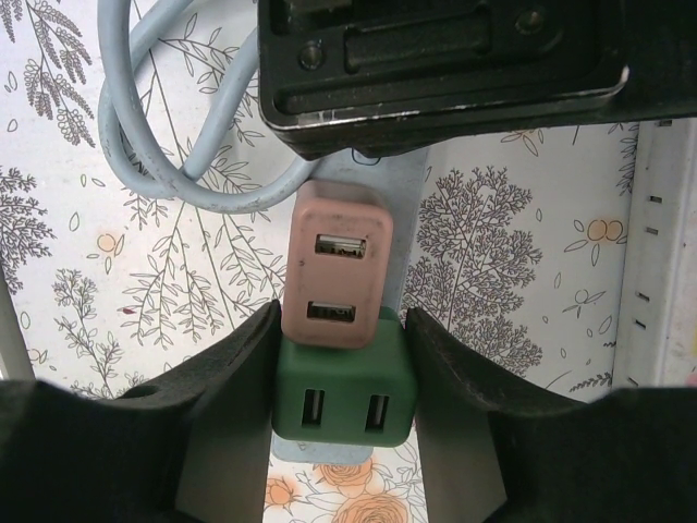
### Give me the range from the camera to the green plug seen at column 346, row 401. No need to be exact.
That's 12cm.

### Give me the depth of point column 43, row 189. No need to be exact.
Its depth is about 17cm.

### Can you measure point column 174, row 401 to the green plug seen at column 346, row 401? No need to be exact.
Just about 6cm.

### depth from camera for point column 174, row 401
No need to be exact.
I'd estimate 7cm.

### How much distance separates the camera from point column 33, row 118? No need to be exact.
16cm, roughly.

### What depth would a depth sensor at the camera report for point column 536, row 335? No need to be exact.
Point column 536, row 335 sits about 20cm away.

